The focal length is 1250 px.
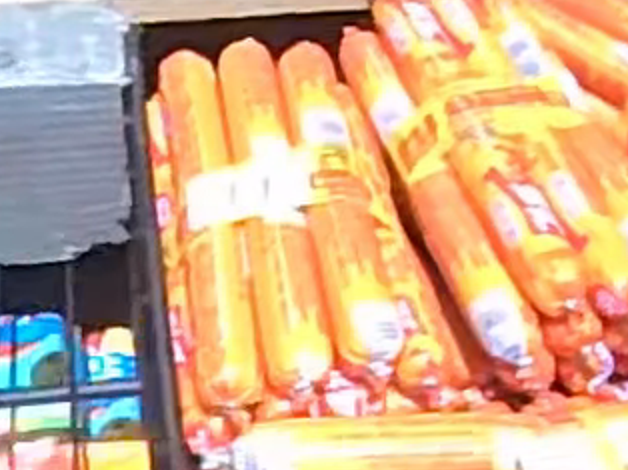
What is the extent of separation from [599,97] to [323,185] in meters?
0.16

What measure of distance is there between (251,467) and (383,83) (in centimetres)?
19.2

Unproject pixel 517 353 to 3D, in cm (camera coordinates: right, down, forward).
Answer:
(6.5, 3.8, 40.5)

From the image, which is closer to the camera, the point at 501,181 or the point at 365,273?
the point at 365,273

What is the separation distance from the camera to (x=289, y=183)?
40.7cm

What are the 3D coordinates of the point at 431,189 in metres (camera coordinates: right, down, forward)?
(0.041, -0.016, 0.440)

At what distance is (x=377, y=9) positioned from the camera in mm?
482

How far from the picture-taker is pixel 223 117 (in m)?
0.44

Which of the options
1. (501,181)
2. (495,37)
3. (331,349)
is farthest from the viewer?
(495,37)

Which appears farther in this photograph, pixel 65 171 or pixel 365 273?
pixel 65 171

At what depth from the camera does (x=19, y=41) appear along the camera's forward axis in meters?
0.47

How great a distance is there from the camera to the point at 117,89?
46.8 cm

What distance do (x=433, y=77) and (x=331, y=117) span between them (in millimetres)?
49

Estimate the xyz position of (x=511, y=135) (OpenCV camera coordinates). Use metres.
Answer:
(0.069, -0.035, 0.437)

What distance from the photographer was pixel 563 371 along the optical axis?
43.1 cm

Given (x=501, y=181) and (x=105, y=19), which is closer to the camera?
(x=501, y=181)

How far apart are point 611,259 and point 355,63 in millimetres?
132

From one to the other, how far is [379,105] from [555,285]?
4.25 inches

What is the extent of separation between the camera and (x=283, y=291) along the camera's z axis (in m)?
0.38

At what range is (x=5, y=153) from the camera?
481mm

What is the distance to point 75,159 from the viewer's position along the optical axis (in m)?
0.49

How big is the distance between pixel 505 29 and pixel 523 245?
0.363 ft

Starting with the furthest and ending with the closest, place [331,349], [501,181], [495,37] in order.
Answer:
[495,37] → [501,181] → [331,349]
